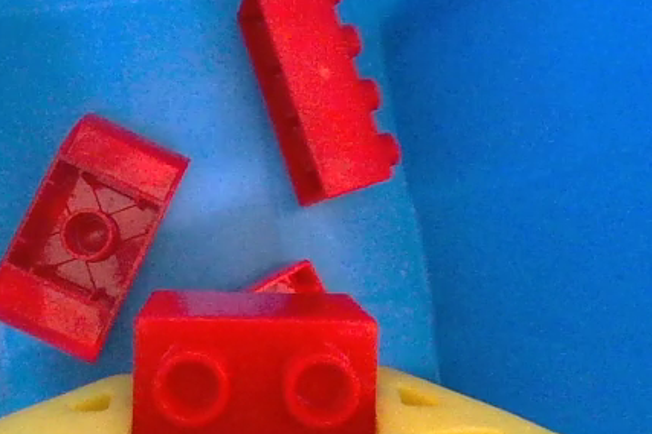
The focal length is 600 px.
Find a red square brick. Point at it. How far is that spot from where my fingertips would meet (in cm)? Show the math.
Where the fingertips would meet: pixel (246, 408), depth ≈ 9.3 cm
Red square brick: pixel (254, 419), depth ≈ 6.8 cm
Forward = object depth − fingertip depth = 6.8 − 9.3 = -2.5 cm
Right of the fingertips ≈ 0.1 cm
Down from the fingertips ≈ -0.8 cm
Distance = √(forward² + right² + down²) = √((-2.5)² + 0.1² + (-0.8)²) = 2.6 cm
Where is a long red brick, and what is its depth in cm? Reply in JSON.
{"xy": [321, 83], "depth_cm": 15.9}
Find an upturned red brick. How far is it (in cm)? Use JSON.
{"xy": [86, 236], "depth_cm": 15.9}
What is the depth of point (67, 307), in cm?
15.5
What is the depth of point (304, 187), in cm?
17.2
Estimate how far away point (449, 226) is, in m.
0.17
